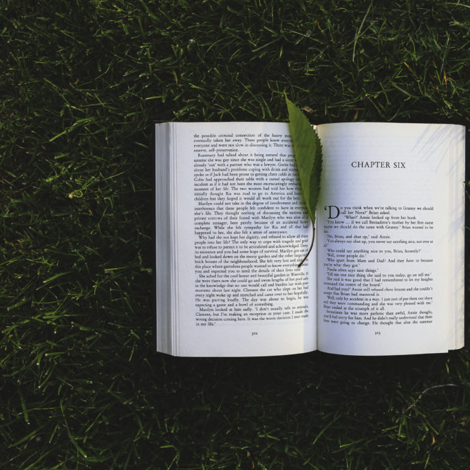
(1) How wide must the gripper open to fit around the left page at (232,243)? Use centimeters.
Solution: ~12.7 centimeters
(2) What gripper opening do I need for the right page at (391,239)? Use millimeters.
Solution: ~119 millimeters
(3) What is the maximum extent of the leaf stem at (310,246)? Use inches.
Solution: ~1.5 inches
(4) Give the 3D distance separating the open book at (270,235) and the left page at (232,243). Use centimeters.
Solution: ~3.2 centimeters
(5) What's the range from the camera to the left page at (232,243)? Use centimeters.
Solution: ~54.1 centimeters
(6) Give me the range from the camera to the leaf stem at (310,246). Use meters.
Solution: ~0.545 meters
